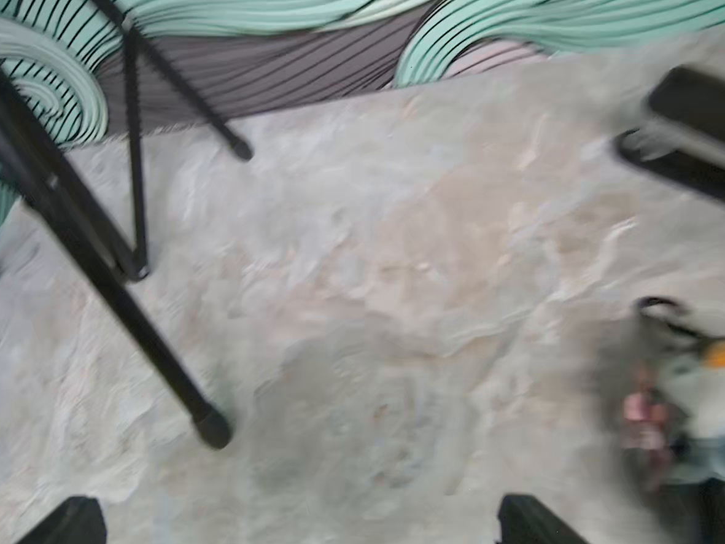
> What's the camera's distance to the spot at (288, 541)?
21.2 centimeters
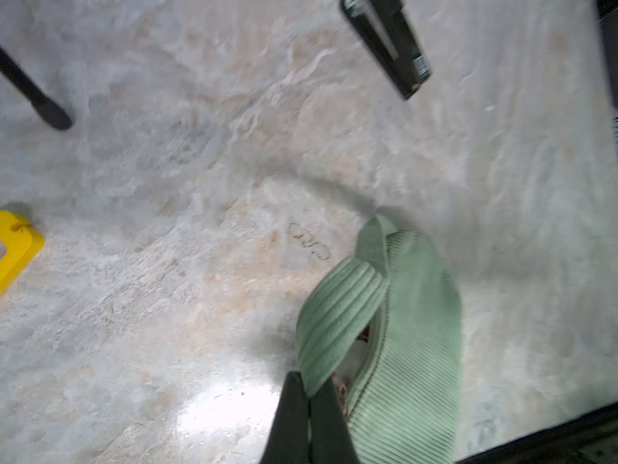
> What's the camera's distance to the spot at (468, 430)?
33.7 centimeters
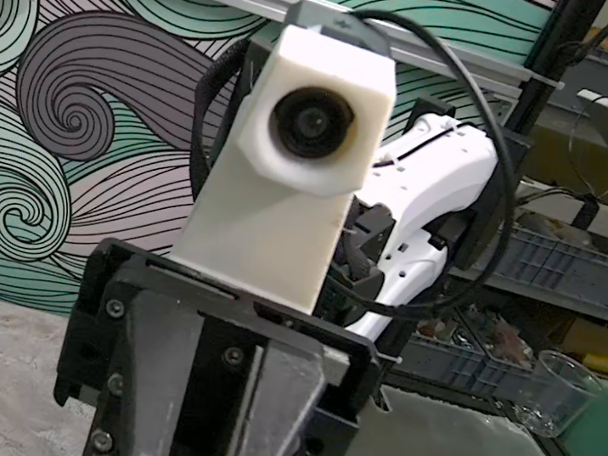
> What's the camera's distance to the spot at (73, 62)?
62.0 centimeters
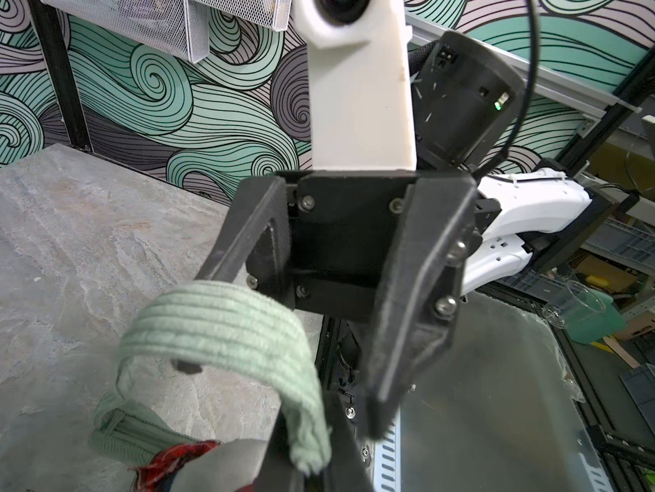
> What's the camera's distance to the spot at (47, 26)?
51.8 centimeters
